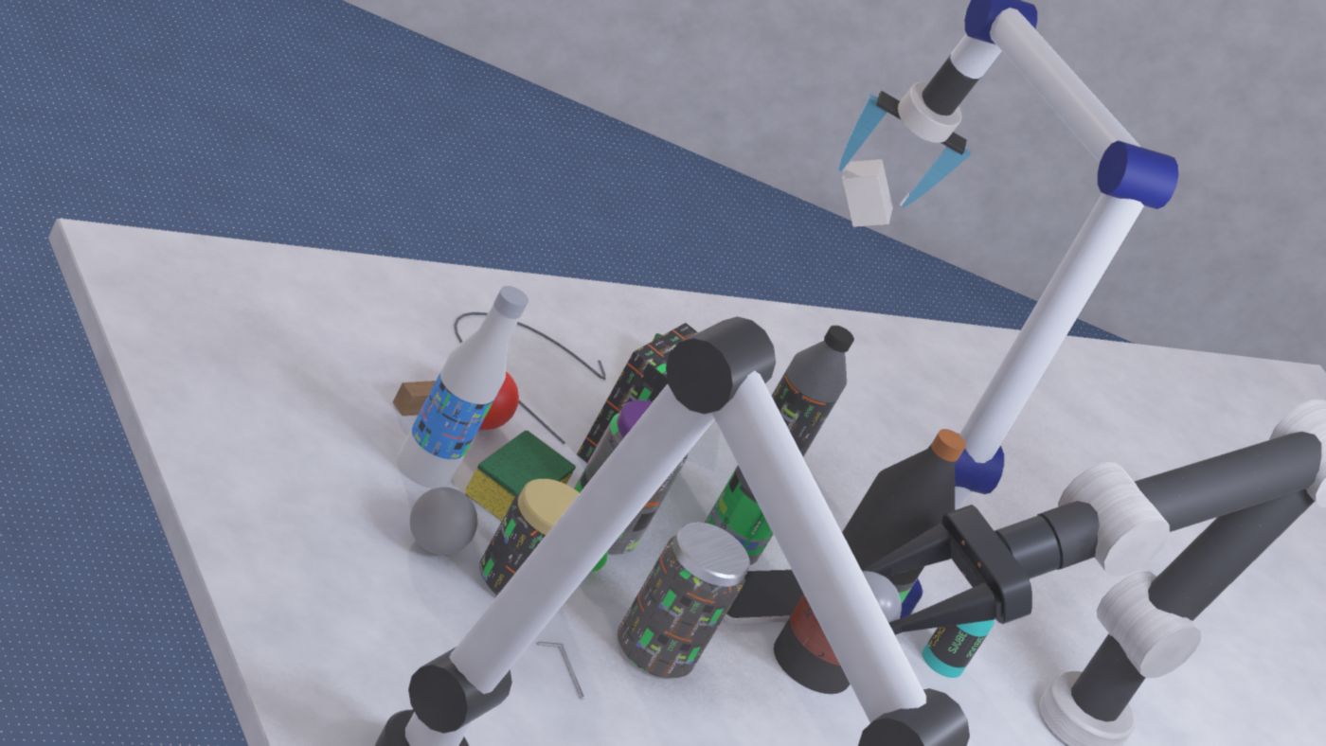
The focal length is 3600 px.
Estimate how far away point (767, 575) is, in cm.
374.6
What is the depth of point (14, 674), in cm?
452.7
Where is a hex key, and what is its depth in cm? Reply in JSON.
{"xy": [567, 664], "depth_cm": 349.2}
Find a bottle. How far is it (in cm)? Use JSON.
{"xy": [461, 396], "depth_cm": 355.6}
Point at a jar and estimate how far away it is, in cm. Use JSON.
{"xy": [684, 600], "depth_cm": 348.4}
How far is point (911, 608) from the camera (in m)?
3.79
